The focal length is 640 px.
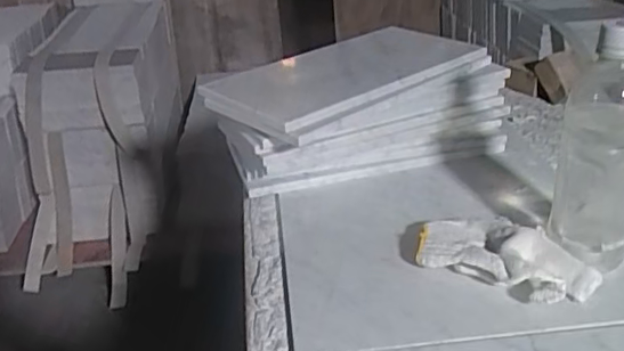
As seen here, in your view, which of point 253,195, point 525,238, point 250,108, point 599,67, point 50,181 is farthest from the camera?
point 50,181

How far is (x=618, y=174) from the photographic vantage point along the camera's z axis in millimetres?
506

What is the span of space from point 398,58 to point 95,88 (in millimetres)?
1122

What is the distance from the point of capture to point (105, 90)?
1.718 metres

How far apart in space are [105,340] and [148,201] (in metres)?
0.400

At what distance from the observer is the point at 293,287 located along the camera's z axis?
1.821 ft

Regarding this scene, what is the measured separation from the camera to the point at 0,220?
1.742 meters

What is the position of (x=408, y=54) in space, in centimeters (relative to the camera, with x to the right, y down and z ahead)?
(12.4, -15.5, 81.6)

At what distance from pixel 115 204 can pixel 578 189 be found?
4.710 ft

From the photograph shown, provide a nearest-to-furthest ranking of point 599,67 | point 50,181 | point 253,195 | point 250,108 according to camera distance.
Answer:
point 599,67, point 250,108, point 253,195, point 50,181

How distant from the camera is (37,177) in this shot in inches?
68.80

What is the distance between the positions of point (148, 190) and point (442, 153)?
3.920ft

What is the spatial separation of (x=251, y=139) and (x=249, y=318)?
0.199 m

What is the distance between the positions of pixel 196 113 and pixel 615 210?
5.159 feet

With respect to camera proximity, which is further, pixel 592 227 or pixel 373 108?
pixel 373 108

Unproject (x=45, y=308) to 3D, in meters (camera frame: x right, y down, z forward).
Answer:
(-0.735, 0.366, 1.781)

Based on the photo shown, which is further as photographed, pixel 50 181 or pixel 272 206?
pixel 50 181

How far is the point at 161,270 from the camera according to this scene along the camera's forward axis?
1.731 metres

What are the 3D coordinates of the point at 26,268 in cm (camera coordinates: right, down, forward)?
(-73.9, 24.1, 167.6)

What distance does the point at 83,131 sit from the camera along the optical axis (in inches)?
68.68

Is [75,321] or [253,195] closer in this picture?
[253,195]

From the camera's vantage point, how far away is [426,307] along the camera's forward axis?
20.44 inches

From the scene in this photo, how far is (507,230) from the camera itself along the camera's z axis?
557 mm
